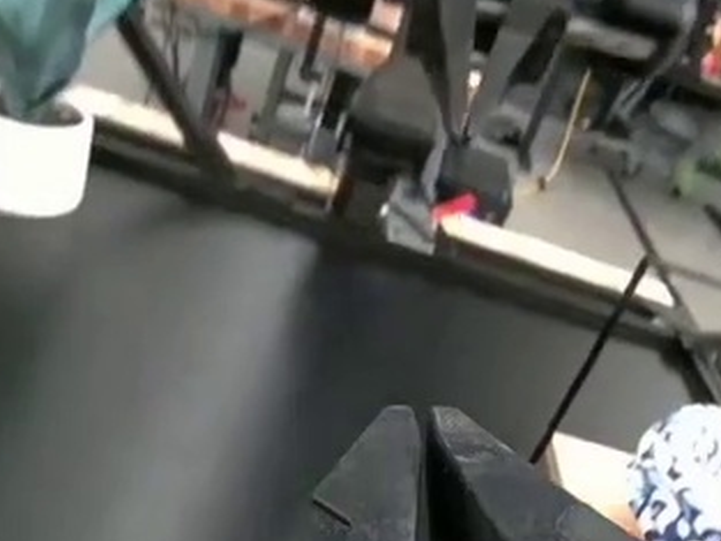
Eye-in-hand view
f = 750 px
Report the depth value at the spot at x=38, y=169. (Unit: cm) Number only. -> 60.7
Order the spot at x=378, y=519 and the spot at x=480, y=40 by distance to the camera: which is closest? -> spot at x=378, y=519
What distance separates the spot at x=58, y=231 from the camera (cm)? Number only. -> 61.3
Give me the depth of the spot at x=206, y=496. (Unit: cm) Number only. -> 41.5
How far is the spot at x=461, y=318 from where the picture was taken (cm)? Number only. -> 70.3
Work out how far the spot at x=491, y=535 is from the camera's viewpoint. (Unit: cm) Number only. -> 7.0
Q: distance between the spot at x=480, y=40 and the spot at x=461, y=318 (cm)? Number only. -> 36.1
